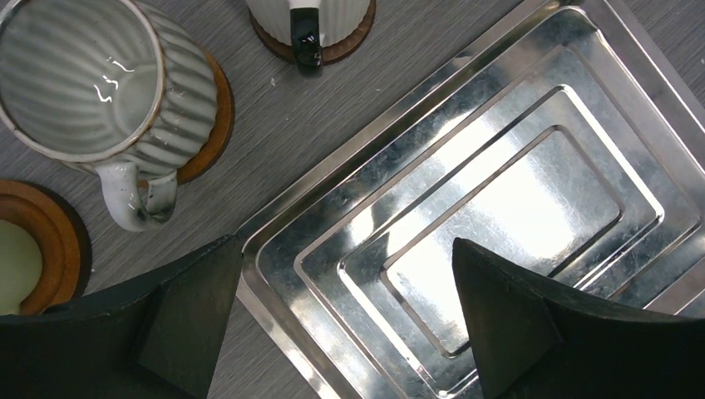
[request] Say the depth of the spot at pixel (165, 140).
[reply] 18.6 cm
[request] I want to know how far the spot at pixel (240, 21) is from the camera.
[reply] 25.6 cm
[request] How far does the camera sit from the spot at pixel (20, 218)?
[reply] 23.9 cm
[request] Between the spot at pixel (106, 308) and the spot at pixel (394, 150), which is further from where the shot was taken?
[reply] The spot at pixel (394, 150)
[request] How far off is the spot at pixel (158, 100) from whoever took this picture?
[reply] 17.1 cm
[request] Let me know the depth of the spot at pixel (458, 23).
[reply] 26.3 cm
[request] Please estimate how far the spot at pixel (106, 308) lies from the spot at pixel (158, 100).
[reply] 12.7 cm
